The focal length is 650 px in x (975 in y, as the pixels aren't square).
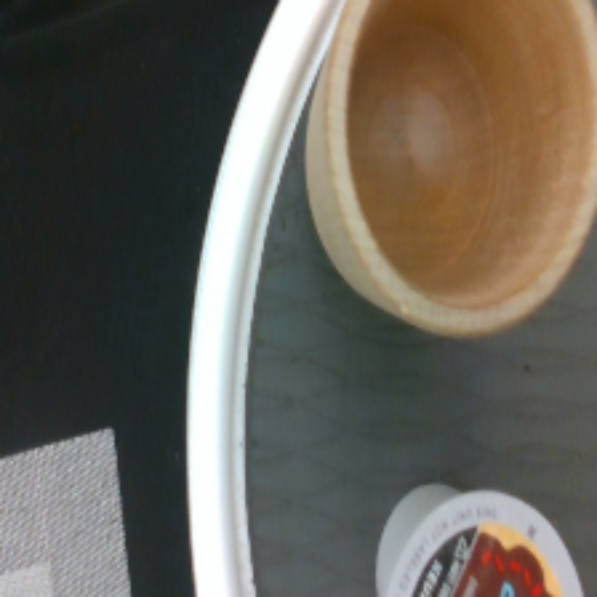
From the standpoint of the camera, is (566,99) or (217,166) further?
(217,166)

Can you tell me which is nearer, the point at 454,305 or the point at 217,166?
the point at 454,305

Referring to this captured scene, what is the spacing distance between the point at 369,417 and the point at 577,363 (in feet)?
0.22

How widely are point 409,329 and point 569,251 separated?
2.84 inches

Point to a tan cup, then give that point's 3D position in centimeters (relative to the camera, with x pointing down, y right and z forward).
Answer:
(438, 147), at (-2.8, 3.7, 18.5)

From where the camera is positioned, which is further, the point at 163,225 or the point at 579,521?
the point at 163,225

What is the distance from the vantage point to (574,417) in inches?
8.15

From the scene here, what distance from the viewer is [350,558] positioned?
0.20 metres

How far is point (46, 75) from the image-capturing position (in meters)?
0.38

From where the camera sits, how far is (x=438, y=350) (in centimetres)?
20.4

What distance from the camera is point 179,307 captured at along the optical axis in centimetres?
37.7

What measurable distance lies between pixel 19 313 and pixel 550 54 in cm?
31.7

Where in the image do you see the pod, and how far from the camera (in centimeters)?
[481, 553], 16.0 centimeters

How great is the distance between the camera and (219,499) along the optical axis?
19.2 cm

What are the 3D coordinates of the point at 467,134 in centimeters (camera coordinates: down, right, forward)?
(-3.1, 4.5, 18.4)

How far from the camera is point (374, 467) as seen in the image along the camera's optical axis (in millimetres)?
203

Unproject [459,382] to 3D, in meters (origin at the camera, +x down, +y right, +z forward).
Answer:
(0.017, 0.047, 0.205)

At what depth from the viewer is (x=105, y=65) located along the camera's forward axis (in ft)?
1.24

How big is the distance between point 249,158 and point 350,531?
82 millimetres
